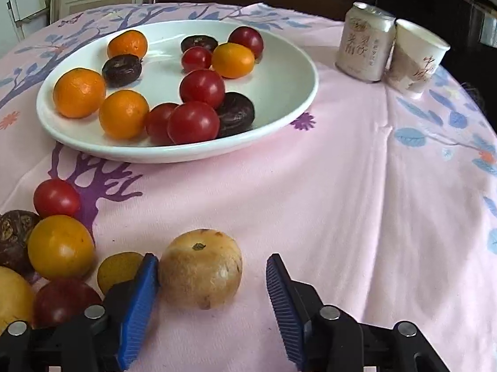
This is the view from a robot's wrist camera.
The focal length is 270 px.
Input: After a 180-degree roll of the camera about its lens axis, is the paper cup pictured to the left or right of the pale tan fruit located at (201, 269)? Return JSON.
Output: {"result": "left"}
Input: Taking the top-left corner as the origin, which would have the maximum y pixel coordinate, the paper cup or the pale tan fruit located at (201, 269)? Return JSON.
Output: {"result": "the pale tan fruit"}
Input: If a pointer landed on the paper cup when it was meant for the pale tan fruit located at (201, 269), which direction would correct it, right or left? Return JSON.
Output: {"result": "left"}
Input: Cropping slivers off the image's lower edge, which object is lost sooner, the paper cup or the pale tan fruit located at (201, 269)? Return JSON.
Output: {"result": "the pale tan fruit"}
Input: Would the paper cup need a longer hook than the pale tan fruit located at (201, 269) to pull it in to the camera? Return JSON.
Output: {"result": "yes"}
